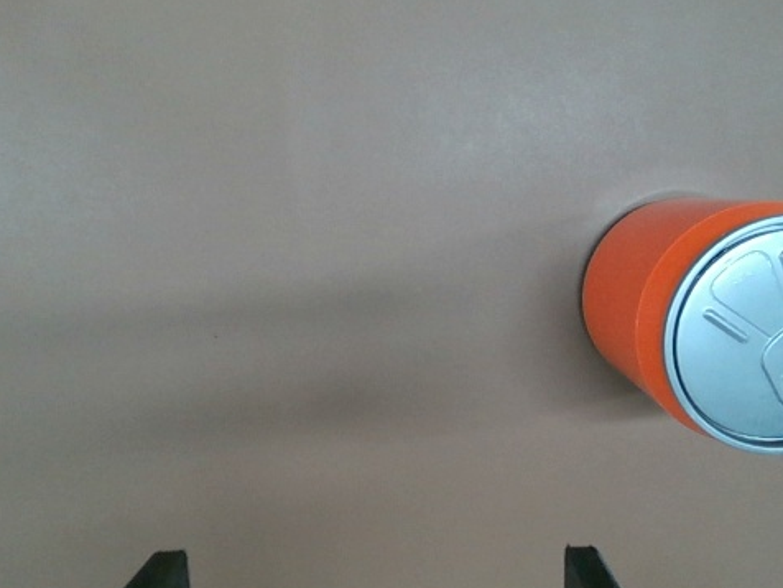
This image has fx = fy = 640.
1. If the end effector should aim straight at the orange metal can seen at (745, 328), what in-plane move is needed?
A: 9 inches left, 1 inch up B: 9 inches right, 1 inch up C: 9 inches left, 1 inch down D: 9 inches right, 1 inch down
B
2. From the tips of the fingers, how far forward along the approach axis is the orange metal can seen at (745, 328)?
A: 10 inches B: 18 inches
A
